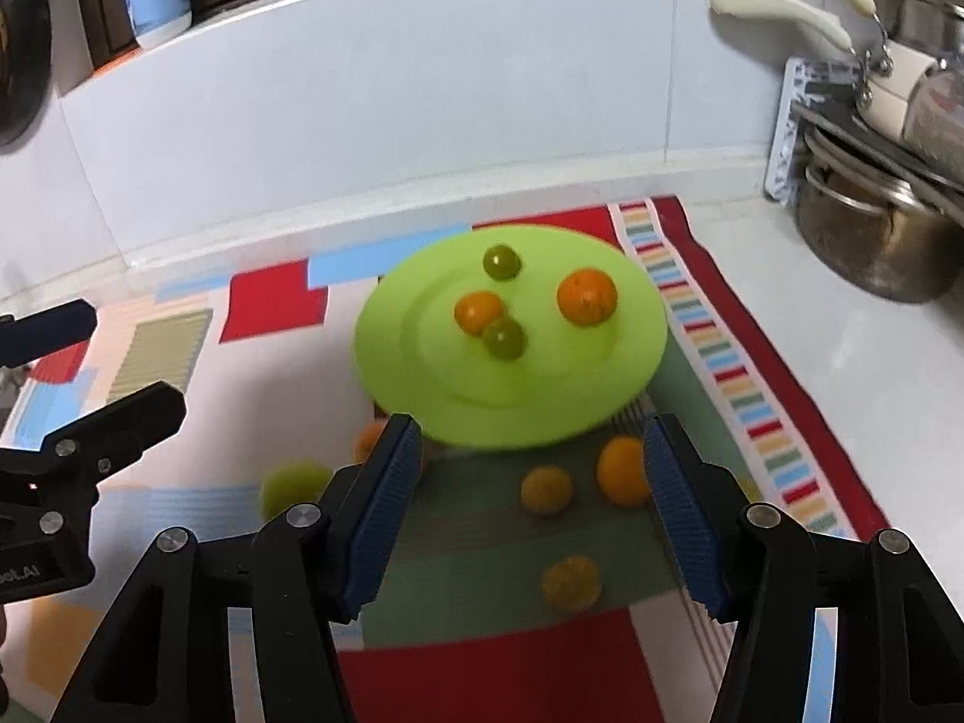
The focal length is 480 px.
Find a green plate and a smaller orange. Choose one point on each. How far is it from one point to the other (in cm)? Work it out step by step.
Green plate: at (420, 367), depth ~ 31.6 cm
Smaller orange: at (587, 297), depth ~ 32.3 cm
Difference in the image plane ~ 12.4 cm
Depth difference = 32.3 - 31.6 = 0.7 cm
Straight-line distance = sqrt(difference in the image plane**2 + depth difference**2) = sqrt(12.4**2 + 0.7**2) = 12.4 cm
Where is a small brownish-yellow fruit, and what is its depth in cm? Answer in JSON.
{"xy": [549, 485], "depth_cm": 23.0}
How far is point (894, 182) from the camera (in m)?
0.291
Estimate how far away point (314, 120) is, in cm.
35.7
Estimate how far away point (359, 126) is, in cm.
37.2
